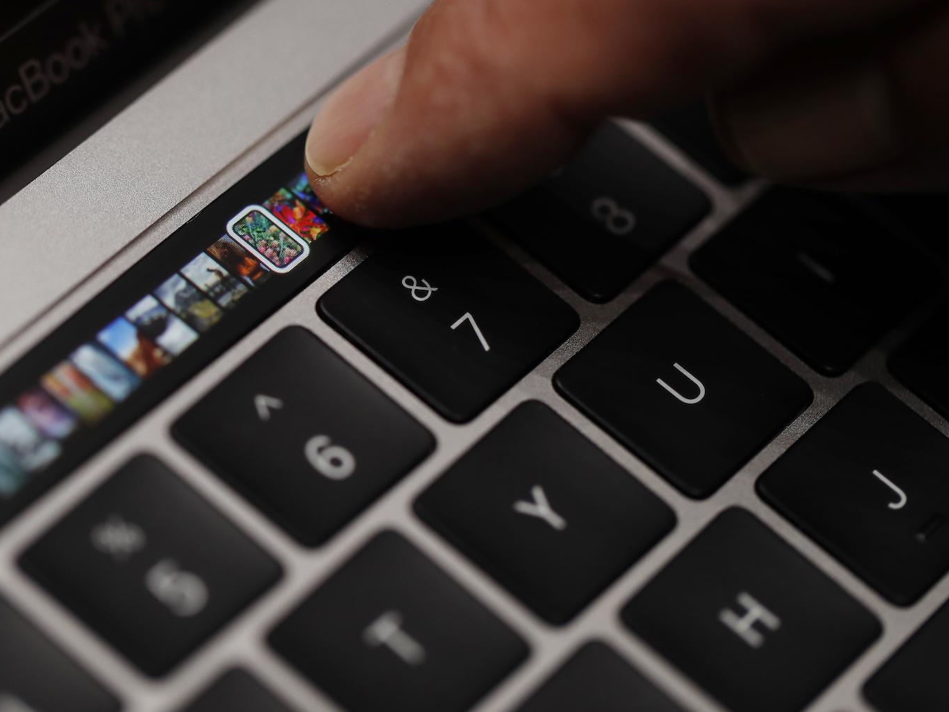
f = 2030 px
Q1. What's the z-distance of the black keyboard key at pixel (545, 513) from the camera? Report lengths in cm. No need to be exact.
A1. Its depth is about 17 centimeters.

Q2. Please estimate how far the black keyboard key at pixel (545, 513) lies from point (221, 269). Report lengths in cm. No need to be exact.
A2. Roughly 3 centimeters in a straight line.

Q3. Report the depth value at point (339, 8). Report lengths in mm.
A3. 201 millimeters or so.

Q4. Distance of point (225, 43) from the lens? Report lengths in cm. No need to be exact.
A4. It's 20 centimeters away.

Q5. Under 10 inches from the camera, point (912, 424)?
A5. yes

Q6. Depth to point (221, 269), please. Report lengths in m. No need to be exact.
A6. 0.18 meters.

